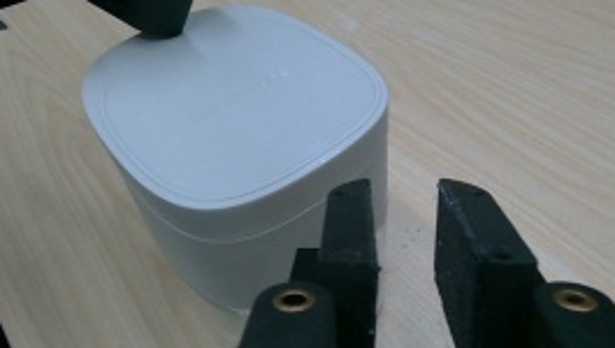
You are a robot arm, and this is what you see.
Please tell me whether the point at (356,17) or the container located at (244,133) is farther from the camera.
=> The point at (356,17).
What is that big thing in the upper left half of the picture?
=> It's a white container with rounded corners and a lid on top.
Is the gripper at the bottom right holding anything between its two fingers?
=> No, nothing between them
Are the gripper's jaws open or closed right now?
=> Open
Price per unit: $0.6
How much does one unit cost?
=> $0.6
